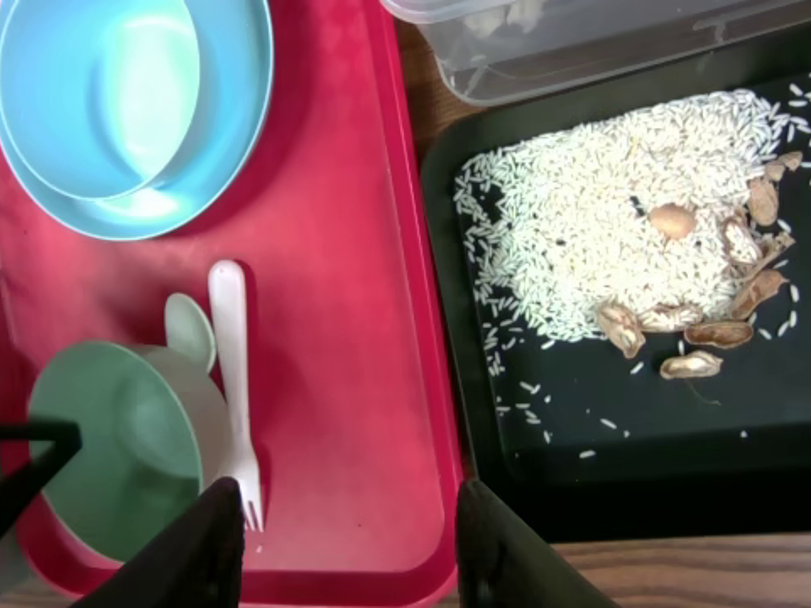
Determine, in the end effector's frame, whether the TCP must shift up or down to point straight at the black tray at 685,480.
down
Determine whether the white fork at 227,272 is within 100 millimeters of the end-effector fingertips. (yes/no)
no
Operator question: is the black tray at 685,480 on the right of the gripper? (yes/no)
yes
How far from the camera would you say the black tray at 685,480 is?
251 millimeters
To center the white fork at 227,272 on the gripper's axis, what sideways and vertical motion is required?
left by 68 millimeters, down by 40 millimeters
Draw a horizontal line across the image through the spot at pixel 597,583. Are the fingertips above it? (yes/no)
yes
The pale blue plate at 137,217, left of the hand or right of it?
left
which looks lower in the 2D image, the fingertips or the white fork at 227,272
the fingertips
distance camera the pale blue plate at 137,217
316 millimeters
